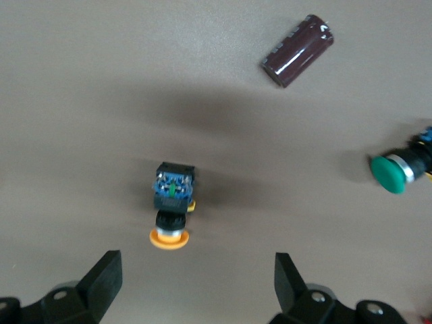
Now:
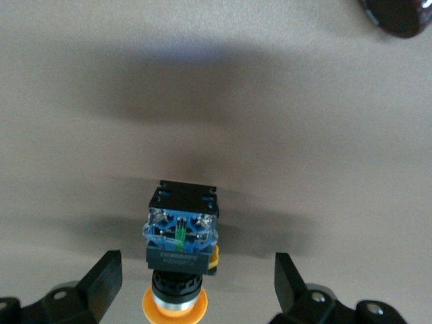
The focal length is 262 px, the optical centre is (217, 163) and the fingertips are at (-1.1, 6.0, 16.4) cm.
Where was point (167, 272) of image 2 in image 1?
[165, 211]
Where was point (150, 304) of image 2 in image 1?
[154, 234]
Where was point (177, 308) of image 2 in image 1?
[170, 234]
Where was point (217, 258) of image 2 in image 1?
[193, 206]
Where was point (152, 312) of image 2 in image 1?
[155, 238]
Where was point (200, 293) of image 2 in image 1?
[184, 229]
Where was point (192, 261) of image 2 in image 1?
[178, 204]
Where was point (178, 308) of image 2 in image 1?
[171, 234]
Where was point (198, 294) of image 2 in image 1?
[183, 229]
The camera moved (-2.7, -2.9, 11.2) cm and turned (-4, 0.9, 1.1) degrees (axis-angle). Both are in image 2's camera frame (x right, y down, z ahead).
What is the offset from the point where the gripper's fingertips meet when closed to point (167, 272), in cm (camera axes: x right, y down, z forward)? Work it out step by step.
Match in image 1: (165, 211)
Lens distortion: small
Corrected for the turn = (165, 211) rotated by (4, -0.9, -1.1) degrees = (162, 193)
Disparity in y = 193 - 272 = -79 px
Pixels from centre = 193 - 163 = 30 px
Depth = (focal length * move down - pixels from centre * move ahead) / disparity = (262 * (-2.9) - 30 * 11.2) / (-79) = (-759.8 - 336) / (-79) = -1095.8 / (-79) = 13.9 cm
Right of the camera = (x - centre x) * depth / focal length = (167 - 217) * 13.9 / 262 = -2.7 cm
Down from the camera = (y - centre y) * depth / focal length = (272 - 163) * 13.9 / 262 = 5.8 cm
Offset = (right, down, depth) - fingertips = (-2.7, 5.8, 13.9) - (-1.1, 6.0, 16.4) = (-1.6, -0.2, -2.5) cm
Is that point where the fingertips would close? yes
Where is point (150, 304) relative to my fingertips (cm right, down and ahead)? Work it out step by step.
Match in image 1: (154, 234)
Lens distortion: small
Corrected for the turn = (154, 234) rotated by (4, -0.9, -1.1) degrees = (152, 216)
Disparity in y = 216 - 304 = -88 px
Pixels from centre = 216 - 163 = 53 px
Depth = (focal length * move down - pixels from centre * move ahead) / disparity = (262 * (-2.9) - 53 * 11.2) / (-88) = (-759.8 - 593.6) / (-88) = -1353.4 / (-88) = 15.4 cm
Right of the camera = (x - centre x) * depth / focal length = (150 - 217) * 15.4 / 262 = -3.9 cm
Down from the camera = (y - centre y) * depth / focal length = (304 - 163) * 15.4 / 262 = 8.3 cm
Offset = (right, down, depth) - fingertips = (-3.9, 8.3, 15.4) - (-1.1, 6.0, 16.4) = (-2.8, 2.3, -1.0) cm
Is that point where the fingertips would close? no
